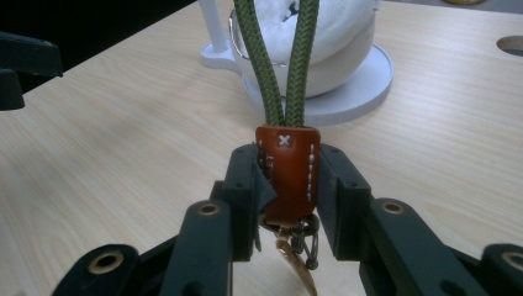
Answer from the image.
Tell me if the tan leather charm would slide into a 3 cm opening without touching the sides. (Y/N)
=> Y
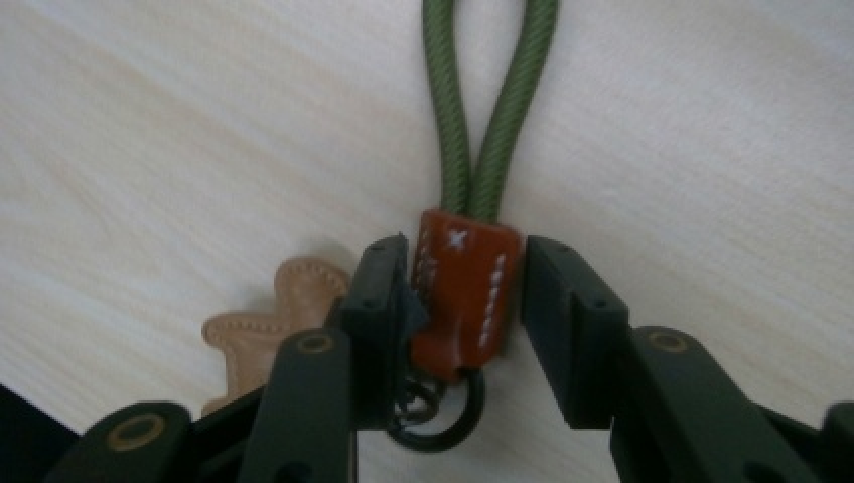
Tell me if the orange tag would slide into a 3.2 cm opening without touching the sides. (Y/N)
=> Y
